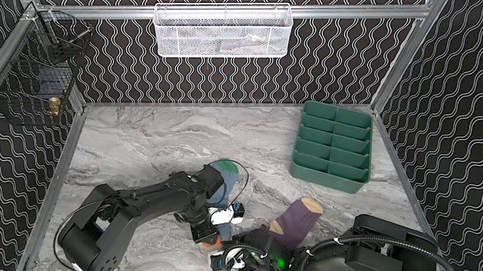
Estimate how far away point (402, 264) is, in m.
0.47
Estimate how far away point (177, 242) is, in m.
0.89
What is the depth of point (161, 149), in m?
1.10
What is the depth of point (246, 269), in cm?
80.2
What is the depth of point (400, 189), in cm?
100.3
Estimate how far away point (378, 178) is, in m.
1.02
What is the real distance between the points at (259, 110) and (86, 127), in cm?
66.3
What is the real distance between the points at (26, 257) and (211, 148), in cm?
65.2
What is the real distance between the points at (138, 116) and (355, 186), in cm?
79.6
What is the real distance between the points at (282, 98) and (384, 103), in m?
0.40
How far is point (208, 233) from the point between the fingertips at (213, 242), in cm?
10.7
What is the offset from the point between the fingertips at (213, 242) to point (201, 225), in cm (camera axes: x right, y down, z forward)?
-3.0, -7.3, -9.3
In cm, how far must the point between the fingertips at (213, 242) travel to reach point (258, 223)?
14.9
